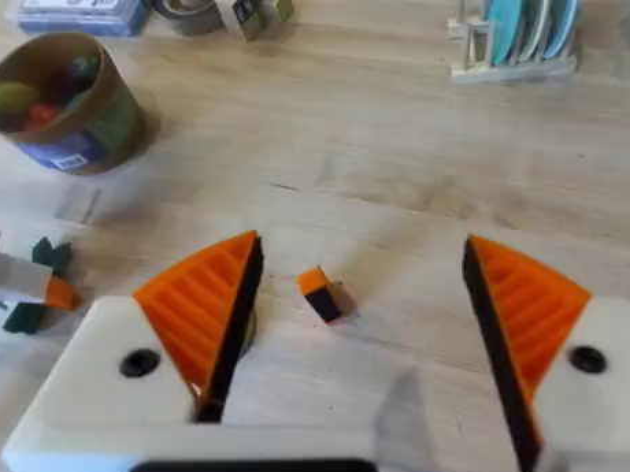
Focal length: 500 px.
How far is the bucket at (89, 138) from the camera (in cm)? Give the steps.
True span ≈ 15.7 cm
Opposite edges: (22, 45), (96, 173)
Span in the image = sqrt((96 - 22)^2 + (173 - 45)^2) = 148 px
Depth = focal length * true span / span in the image = 500 * 15.7 / 148 = 53.0 cm
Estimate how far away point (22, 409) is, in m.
0.467
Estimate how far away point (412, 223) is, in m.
0.480
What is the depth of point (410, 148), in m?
0.518
